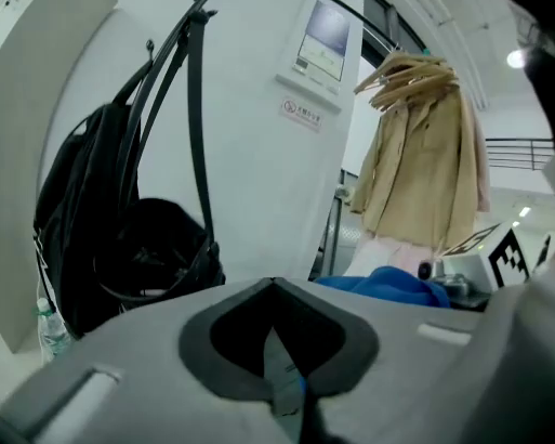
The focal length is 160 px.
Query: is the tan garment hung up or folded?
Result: It's hung up.
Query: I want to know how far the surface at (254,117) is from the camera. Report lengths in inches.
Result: roughly 26.1 inches
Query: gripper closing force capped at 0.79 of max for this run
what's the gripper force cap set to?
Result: It's capped at 0.79 of max.
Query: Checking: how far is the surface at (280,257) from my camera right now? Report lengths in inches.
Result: roughly 34.4 inches
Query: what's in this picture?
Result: A wide-angle gripper view over a grey surface, with black bags hanging by a white wall on the left and tan clothing on hangers to the right.
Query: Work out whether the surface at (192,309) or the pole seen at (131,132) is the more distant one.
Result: the pole seen at (131,132)
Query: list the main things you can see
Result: black bags, plastic bottle, tan garment, hangers, blue cloth, marker cube, wall sign
